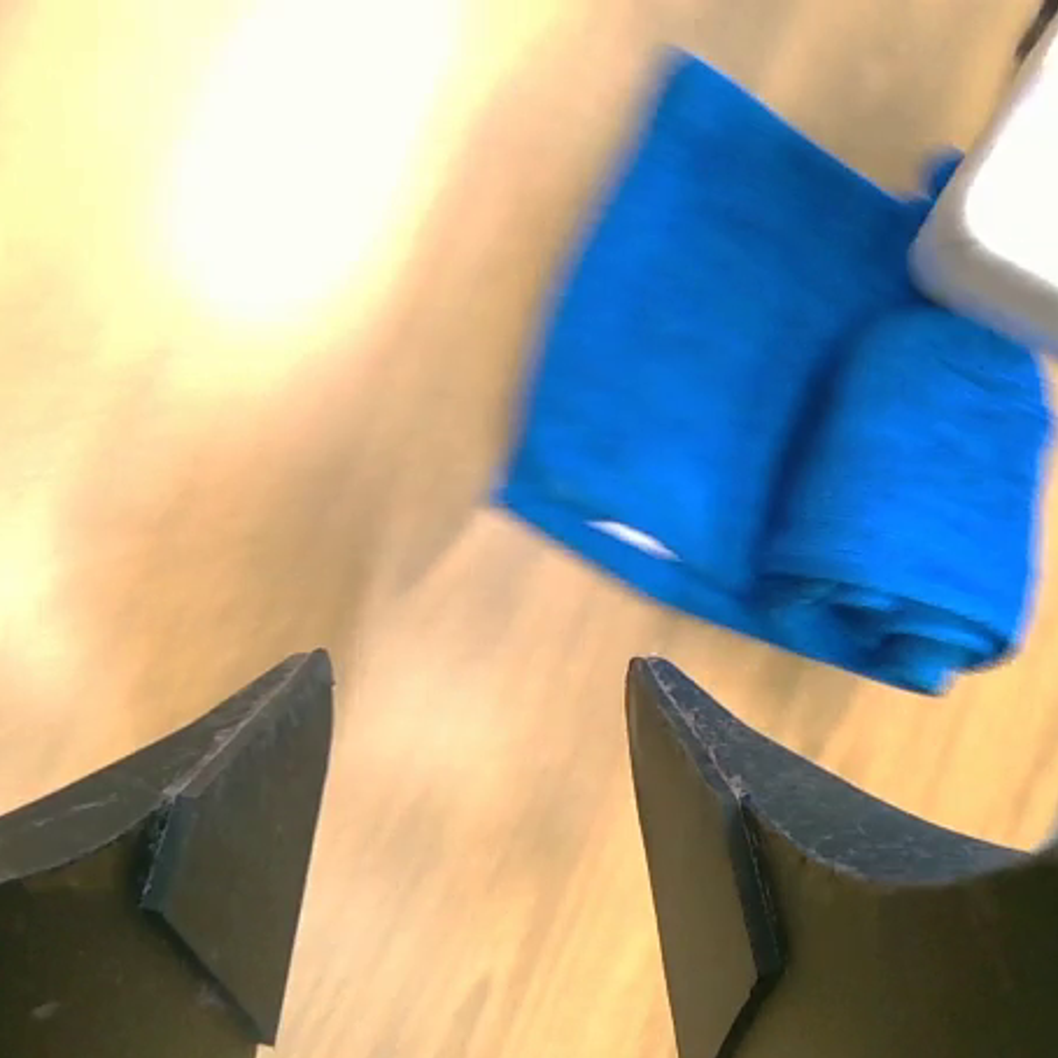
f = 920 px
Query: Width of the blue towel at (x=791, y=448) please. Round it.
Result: I'd put it at 0.13m.
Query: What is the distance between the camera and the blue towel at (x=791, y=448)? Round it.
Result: 0.26m from the camera.
